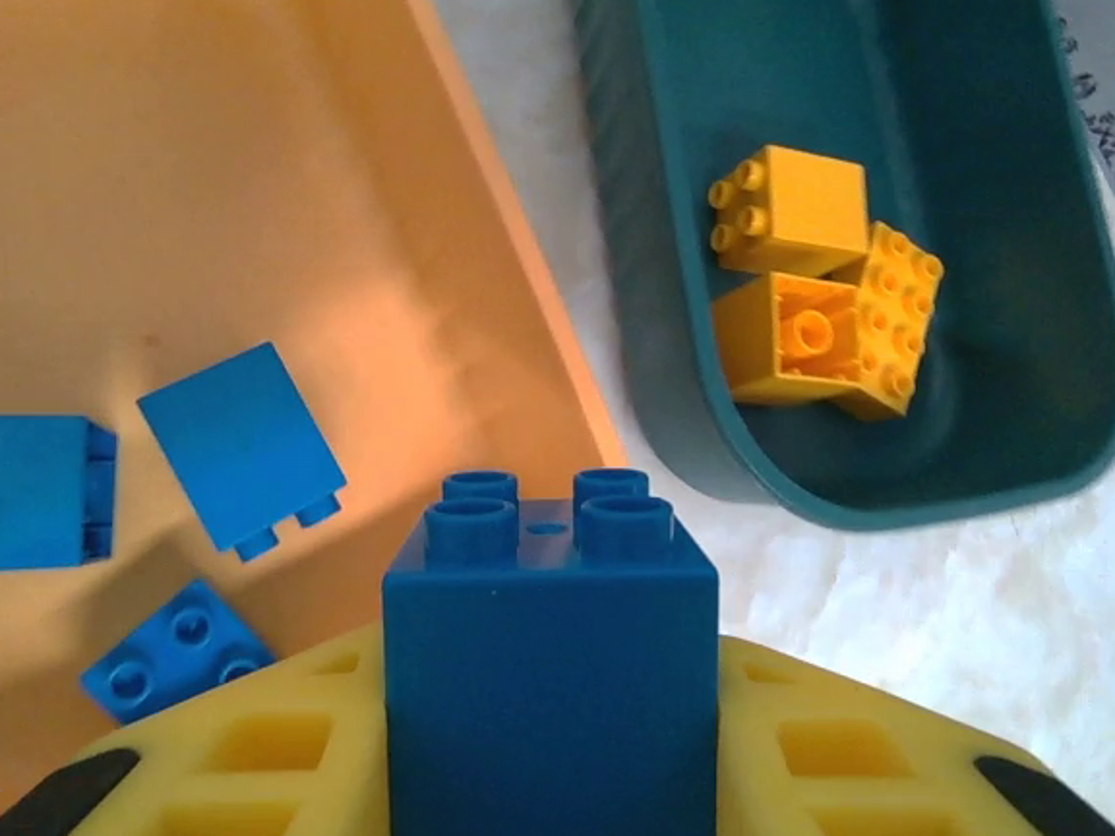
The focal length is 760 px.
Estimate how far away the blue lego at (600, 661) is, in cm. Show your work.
Physical size ≈ 3.1 cm
Opposite edges: (386, 661), (717, 661)
Apparent size = 717 - 386 = 331 px
Depth = focal length × physical size / apparent size = 760 × 3.1 / 331 = 7.1 cm
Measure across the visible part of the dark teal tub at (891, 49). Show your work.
Physical size ≈ 16.3 cm
Opposite edges: (609, 245), (1090, 174)
Apparent size = √((1090 - 609)² + (245 - 174)²) = 486 px
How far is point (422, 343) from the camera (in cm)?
22.1
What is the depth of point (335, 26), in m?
0.20
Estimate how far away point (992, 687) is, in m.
0.28
